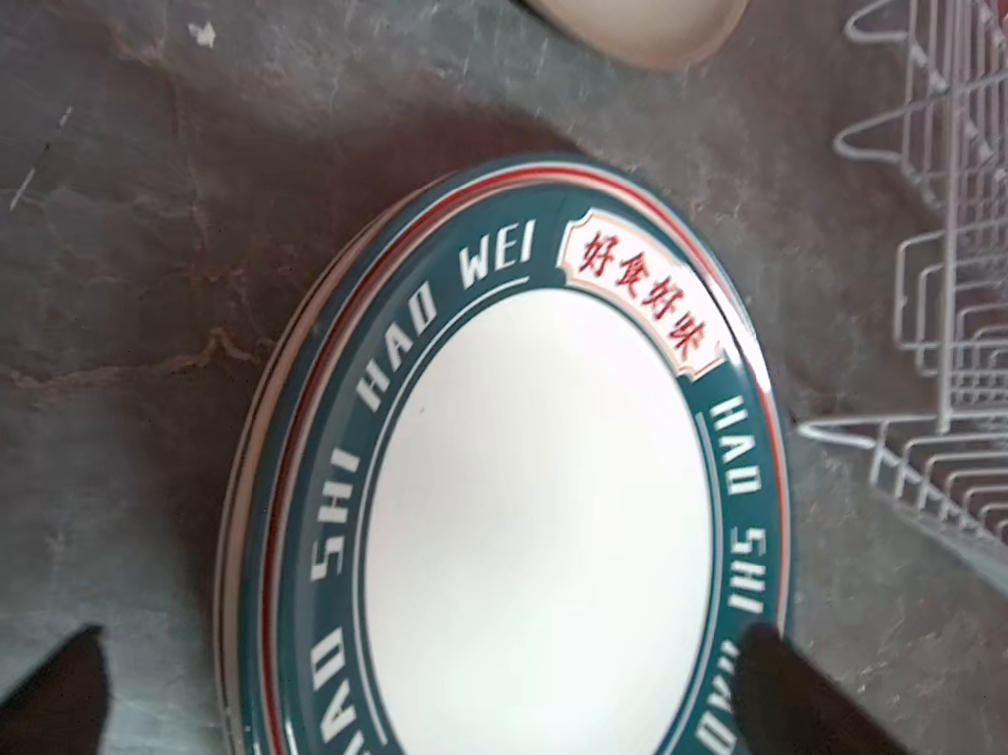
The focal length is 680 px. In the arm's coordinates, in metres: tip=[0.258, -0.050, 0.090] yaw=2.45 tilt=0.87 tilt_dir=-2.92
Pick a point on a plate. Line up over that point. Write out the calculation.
Plate: at (502, 556)
Where the gripper would land: (292, 595)
Offset right in the picture ~ 0.075 m
Offset up in the picture ~ -0.006 m (measured in the arm's xy plane; from this camera angle, the point appears above the landing spot)
Picture right, in the arm's axes = (cos(yaw), sin(yaw)) = (cos(2.45), sin(2.45)) = (-0.770, 0.638)
Picture up, in the arm's axes = (-sin(yaw), cos(yaw)) = (-0.638, -0.770)
Move = offset right * picture right + offset up * picture up = 0.075 * (-0.770, 0.638) + (-0.006) * (-0.638, -0.770) = (-0.054, 0.052) m
New position = tip + move = (0.258, -0.050) + (-0.054, 0.052) = (0.204, 0.002) m
Distance to move = sqrt((-0.054)**2 + 0.052**2) = 0.075 m
Lined up before moving (within 0.02 m)? 0.075 >= 0.02, so no
